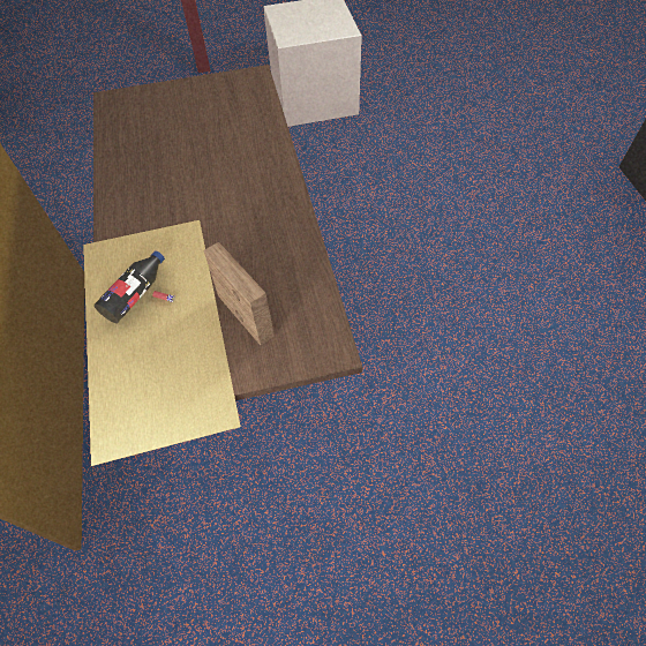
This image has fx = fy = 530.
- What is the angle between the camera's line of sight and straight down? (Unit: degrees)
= 33
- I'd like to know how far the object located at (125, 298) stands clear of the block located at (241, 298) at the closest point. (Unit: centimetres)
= 14.8
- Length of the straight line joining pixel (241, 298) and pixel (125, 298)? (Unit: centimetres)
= 29.6
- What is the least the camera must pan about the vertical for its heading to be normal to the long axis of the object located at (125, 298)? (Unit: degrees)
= 61
